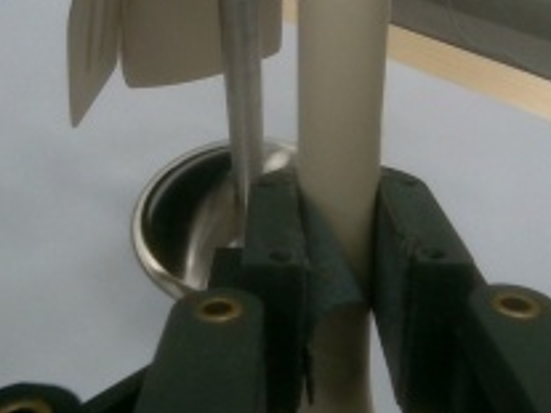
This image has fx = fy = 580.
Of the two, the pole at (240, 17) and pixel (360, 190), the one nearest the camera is pixel (360, 190).
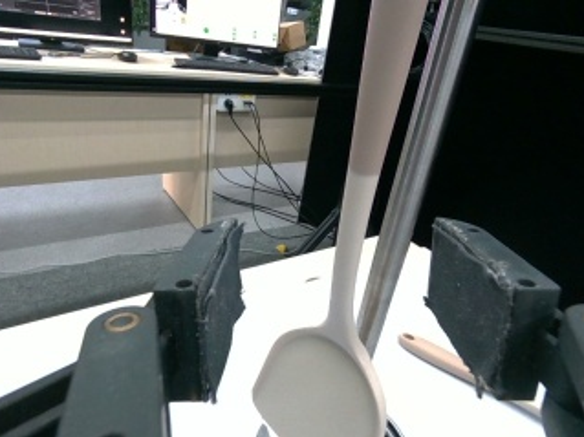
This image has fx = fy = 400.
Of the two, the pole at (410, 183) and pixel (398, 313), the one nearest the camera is the pole at (410, 183).
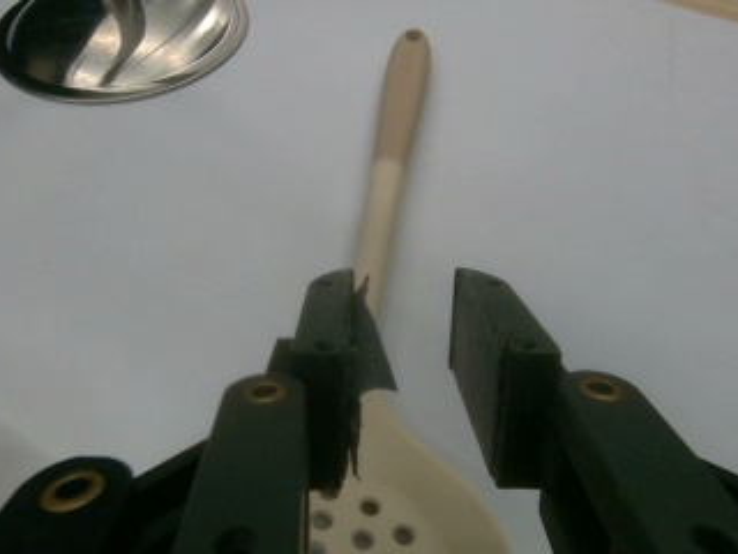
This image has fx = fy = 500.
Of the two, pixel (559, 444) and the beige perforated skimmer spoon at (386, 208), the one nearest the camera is pixel (559, 444).
